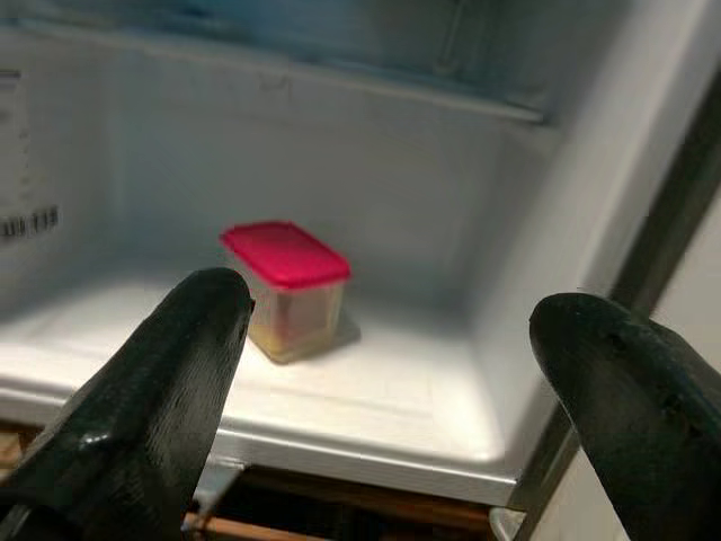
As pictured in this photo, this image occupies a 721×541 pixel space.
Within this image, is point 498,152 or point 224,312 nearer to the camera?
point 224,312

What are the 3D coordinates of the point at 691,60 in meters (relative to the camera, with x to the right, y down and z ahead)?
(0.119, -0.073, 0.163)

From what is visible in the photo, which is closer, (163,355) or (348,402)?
(163,355)

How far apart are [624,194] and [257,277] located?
0.675 feet

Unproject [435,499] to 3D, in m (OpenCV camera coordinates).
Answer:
(0.046, 0.140, 0.270)

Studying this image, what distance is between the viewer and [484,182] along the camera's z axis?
370 millimetres

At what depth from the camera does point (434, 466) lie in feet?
0.868

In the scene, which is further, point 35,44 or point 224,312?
point 35,44

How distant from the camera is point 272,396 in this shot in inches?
11.04

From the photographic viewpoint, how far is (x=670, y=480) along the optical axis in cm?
6.4

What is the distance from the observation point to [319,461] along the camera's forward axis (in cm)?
26.1

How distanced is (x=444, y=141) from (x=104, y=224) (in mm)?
295

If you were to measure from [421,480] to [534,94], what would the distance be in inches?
9.99

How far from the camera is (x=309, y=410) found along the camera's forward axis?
275 mm

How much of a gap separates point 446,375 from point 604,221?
6.52 inches

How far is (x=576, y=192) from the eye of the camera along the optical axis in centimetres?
22.6

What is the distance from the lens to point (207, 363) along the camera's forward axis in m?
0.076

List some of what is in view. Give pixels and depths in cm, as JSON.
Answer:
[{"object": "small box", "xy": [286, 289], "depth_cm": 27.4}]
